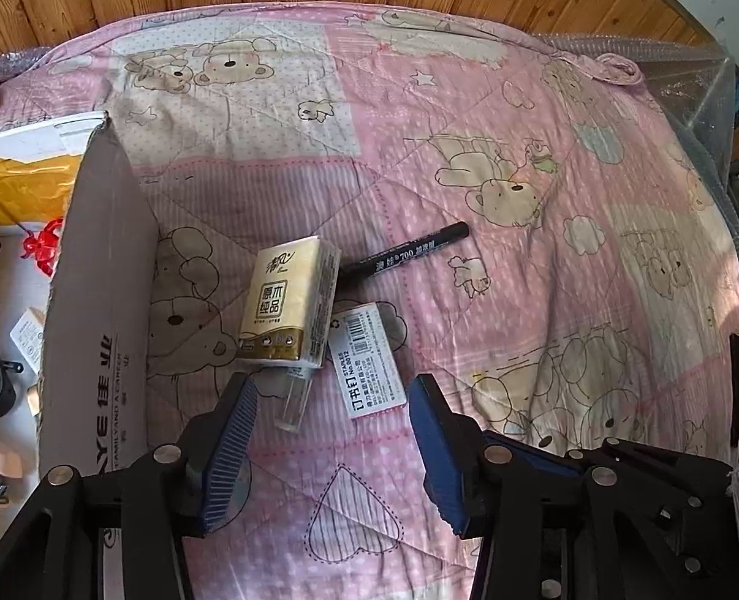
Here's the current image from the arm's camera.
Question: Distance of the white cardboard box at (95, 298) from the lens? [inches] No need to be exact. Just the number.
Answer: 5

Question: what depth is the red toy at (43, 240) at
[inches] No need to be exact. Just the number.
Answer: 8

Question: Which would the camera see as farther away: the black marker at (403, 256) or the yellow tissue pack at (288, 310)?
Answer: black marker

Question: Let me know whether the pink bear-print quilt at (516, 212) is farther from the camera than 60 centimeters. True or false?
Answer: False.

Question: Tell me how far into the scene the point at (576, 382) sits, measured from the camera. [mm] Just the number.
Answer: 285

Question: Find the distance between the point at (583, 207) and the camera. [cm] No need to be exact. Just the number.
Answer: 35

